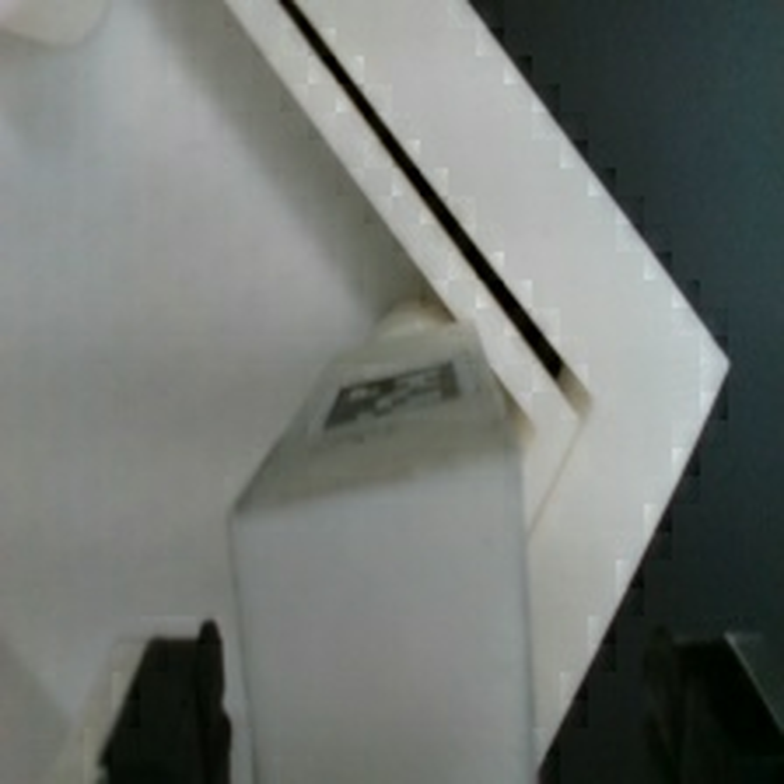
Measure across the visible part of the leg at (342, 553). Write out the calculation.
Real size ≈ 3.0 cm
Opposite edges: (236, 558), (523, 545)
Size in the image = sqrt((523 - 236)^2 + (558 - 545)^2) = 287 px
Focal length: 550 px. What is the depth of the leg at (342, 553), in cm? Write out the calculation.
Distance = focal length * real size / size in the image = 550 * 3.0 / 287 = 5.7 cm
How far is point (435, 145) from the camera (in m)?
0.115
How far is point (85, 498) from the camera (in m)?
0.156
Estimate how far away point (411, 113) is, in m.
0.115
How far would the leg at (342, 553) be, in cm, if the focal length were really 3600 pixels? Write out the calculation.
Distance = focal length * real size / size in the image = 3600 * 3.0 / 287 = 37.6 cm
